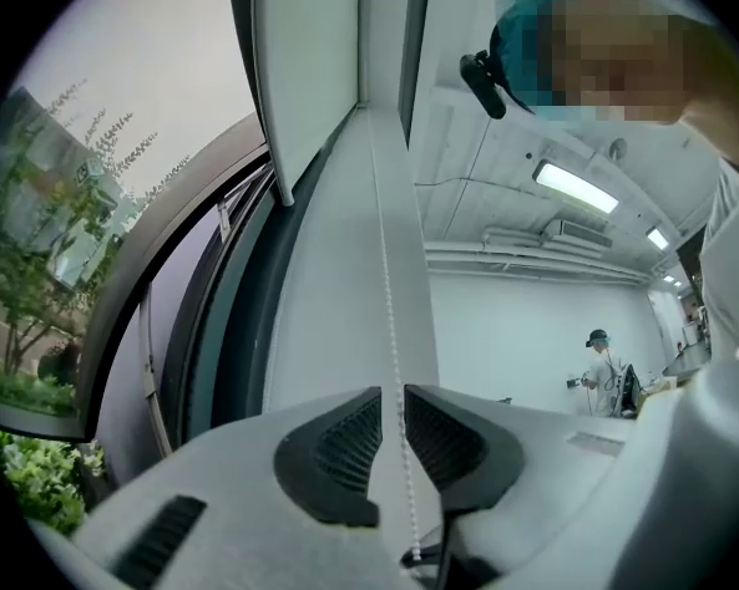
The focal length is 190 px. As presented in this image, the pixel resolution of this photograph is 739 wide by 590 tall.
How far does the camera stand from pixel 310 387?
217 millimetres

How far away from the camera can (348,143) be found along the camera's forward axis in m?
0.500

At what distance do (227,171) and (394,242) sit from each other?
38.2 centimetres

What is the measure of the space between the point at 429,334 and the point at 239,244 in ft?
0.919

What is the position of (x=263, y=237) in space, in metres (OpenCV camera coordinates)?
(-0.170, -0.092, 0.276)

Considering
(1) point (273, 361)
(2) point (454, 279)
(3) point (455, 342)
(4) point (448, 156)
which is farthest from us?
(2) point (454, 279)

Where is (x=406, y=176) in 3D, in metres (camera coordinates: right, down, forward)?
(0.086, -0.288, 0.404)

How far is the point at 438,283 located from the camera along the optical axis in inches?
77.57

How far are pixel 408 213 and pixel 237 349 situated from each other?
356mm

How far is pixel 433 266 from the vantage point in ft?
6.285

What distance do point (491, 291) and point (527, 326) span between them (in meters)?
0.592

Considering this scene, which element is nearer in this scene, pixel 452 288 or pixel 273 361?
pixel 273 361

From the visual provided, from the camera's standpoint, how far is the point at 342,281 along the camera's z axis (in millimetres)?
282

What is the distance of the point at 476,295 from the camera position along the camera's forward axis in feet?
6.213

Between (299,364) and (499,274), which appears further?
(499,274)

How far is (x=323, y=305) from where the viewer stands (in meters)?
0.266

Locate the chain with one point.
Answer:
(391, 316)

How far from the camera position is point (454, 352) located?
5.400ft
